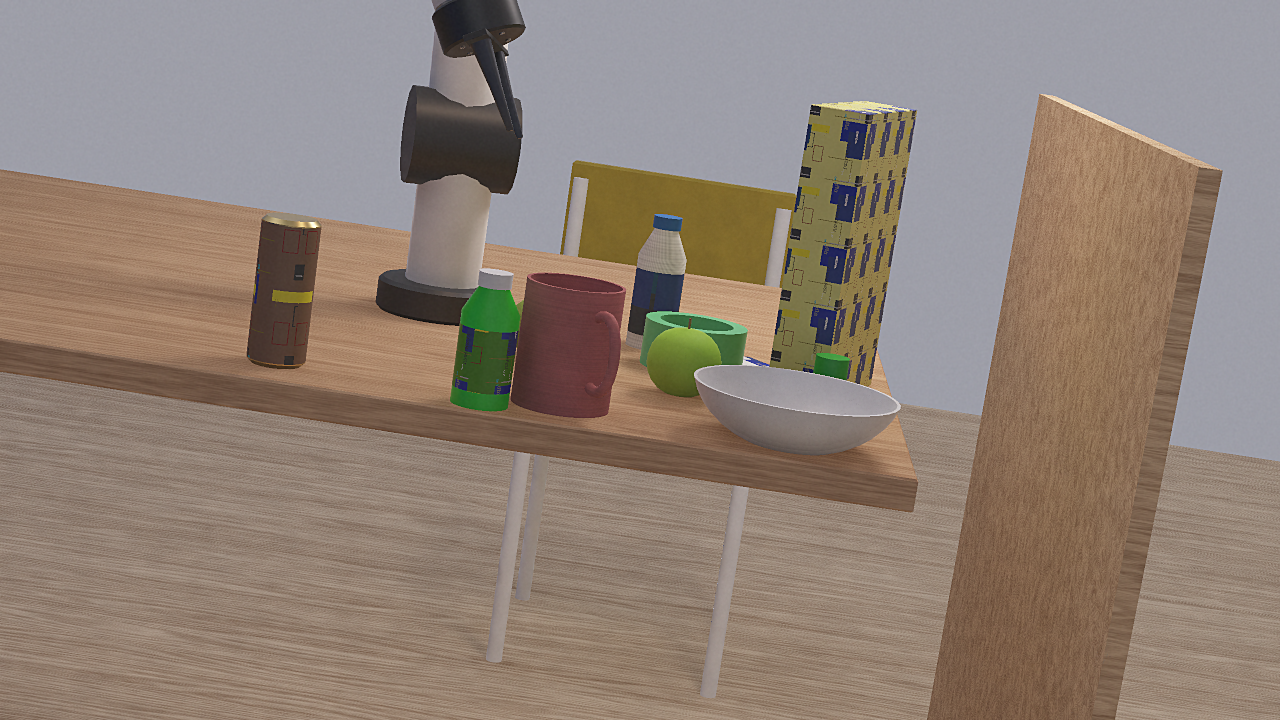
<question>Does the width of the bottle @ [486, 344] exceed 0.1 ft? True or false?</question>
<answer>true</answer>
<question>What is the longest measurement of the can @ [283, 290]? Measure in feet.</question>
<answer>around 0.5 ft</answer>
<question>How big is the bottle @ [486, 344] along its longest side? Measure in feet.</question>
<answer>Best guess, 0.4 ft.</answer>
